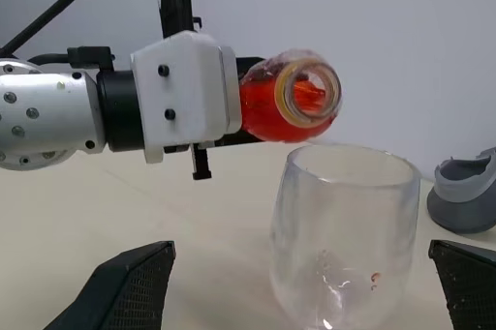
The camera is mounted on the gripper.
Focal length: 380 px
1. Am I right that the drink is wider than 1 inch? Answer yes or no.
yes
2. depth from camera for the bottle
Somewhere near 7.3 inches.
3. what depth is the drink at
Around 7.5 inches.
